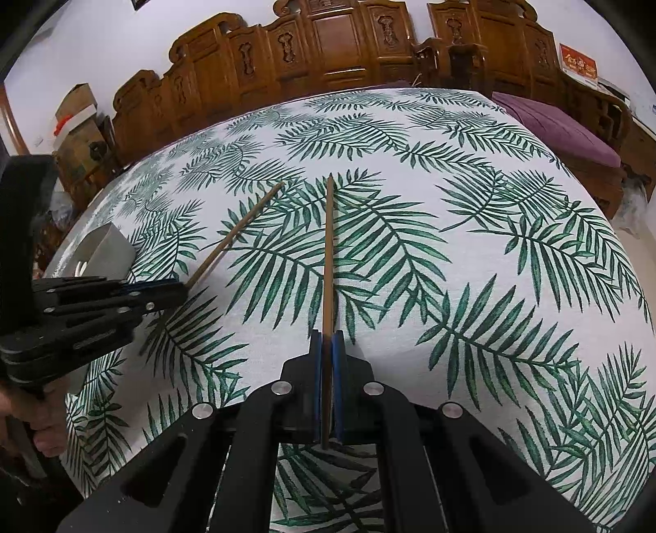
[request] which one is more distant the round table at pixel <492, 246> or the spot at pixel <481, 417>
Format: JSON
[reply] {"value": "round table at pixel <492, 246>"}
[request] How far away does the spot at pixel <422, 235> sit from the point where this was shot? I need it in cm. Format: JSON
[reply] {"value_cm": 17.2}
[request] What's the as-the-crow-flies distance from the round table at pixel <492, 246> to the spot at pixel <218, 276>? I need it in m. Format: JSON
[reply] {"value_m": 0.212}
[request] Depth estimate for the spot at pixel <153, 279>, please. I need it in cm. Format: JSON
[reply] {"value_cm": 21.6}
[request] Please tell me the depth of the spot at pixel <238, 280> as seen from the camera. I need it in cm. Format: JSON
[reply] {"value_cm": 18.5}
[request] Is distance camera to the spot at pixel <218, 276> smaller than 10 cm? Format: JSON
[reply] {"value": false}
